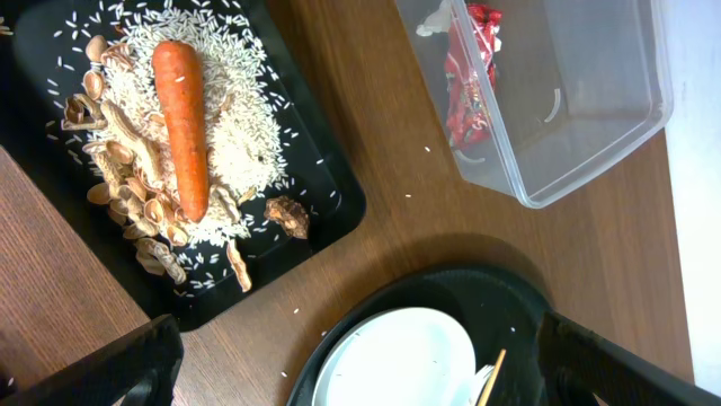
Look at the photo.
1. Is the strip of image to the left of the carrot wider than the strip to its right?
no
2. If the photo is revealed on screen with a downward wipe, which of the carrot or the red snack wrapper shows up first?
the carrot
3. If the brown chunk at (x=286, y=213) drifted to the right in the image, would it gain clearance from the carrot?
yes
4. In standard image coordinates, where y grows downward, which of the red snack wrapper or the carrot has the smaller y value?
the carrot
5. In which direction, rightward or leftward from the camera, would a sideways sweep of the brown chunk bring it into contact with the red snack wrapper?
rightward
